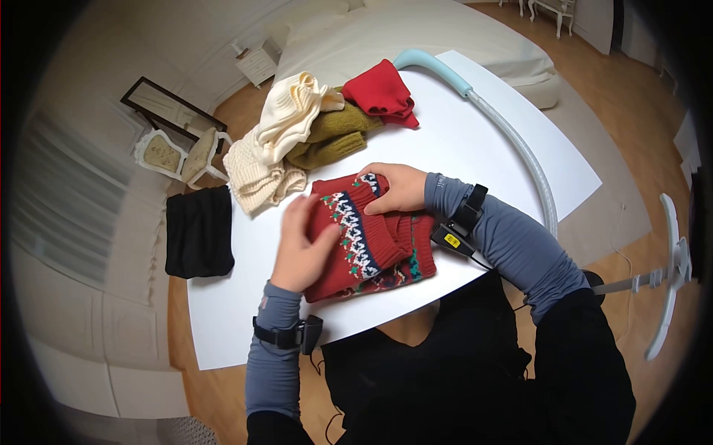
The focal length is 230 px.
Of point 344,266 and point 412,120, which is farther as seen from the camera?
point 412,120

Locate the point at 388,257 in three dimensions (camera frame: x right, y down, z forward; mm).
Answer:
(41, 45, 316)

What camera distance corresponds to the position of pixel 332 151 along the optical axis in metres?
0.51

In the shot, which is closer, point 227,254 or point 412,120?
point 412,120

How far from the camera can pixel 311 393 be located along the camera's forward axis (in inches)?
40.25

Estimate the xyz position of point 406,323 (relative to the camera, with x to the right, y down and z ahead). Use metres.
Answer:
(0.227, 0.471, 1.013)

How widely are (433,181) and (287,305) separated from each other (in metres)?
0.28

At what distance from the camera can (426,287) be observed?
0.36 meters

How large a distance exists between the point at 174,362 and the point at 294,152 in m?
3.02

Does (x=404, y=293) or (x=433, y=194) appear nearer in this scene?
(x=433, y=194)

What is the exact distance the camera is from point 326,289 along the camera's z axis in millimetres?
355

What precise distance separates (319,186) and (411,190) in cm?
20.9

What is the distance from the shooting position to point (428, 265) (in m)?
0.34

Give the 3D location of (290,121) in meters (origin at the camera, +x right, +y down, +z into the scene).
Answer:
(-0.143, -0.216, 0.425)

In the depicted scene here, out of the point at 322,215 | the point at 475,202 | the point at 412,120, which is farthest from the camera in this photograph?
the point at 412,120

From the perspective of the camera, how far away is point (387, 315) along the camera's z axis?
1.211 ft

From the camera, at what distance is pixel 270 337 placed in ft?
0.97

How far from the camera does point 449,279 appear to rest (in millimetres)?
350

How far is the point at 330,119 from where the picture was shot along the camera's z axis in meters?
0.47

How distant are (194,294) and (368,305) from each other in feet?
2.06

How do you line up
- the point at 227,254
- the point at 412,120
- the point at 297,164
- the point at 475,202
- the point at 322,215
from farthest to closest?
the point at 227,254 > the point at 297,164 > the point at 412,120 > the point at 322,215 > the point at 475,202

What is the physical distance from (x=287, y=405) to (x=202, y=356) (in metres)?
0.44

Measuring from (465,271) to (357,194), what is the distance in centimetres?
22.3
